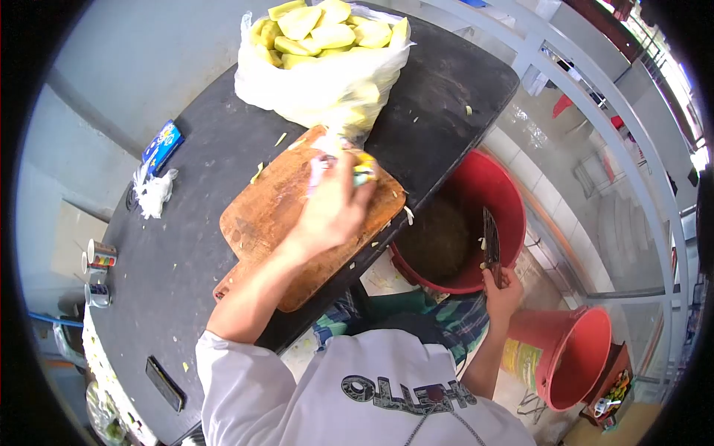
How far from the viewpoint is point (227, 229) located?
1.209 feet

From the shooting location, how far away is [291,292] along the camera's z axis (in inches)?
13.25

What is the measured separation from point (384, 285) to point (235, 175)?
82.8cm

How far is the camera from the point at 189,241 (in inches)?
15.28

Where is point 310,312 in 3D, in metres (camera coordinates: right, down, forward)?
(-0.097, 0.159, 0.367)

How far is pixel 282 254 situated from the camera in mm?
256

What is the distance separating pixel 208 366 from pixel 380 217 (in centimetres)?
33.5

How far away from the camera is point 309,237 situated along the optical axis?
0.830 feet

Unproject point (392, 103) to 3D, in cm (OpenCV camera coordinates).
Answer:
(5.7, -26.0, 45.6)

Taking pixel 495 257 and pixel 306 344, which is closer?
pixel 495 257

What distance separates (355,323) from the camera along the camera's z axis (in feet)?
1.809

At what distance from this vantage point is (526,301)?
1.051 metres

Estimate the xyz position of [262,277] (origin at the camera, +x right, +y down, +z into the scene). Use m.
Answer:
(-0.127, 0.069, 0.254)

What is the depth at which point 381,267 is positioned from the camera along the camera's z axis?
107.9cm

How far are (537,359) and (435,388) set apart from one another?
2.402 ft

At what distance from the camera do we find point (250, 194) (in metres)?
0.388

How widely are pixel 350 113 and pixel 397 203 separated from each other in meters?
0.182

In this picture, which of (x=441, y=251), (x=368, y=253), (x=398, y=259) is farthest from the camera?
(x=441, y=251)

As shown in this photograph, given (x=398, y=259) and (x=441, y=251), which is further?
(x=441, y=251)

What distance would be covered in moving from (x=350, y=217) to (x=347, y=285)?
0.523ft

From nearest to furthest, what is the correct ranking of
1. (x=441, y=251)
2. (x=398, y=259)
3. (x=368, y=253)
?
(x=368, y=253)
(x=398, y=259)
(x=441, y=251)

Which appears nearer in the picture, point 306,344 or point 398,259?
point 398,259

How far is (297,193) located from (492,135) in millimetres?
1218
